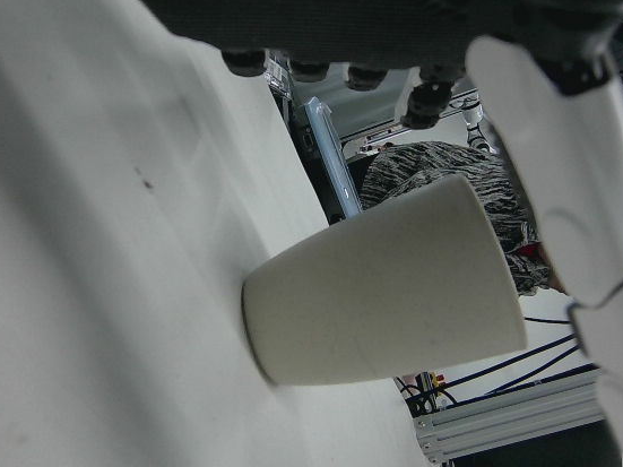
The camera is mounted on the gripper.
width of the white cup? 6.6 cm
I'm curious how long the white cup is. 10.6 cm
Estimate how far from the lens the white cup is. 19.7 cm
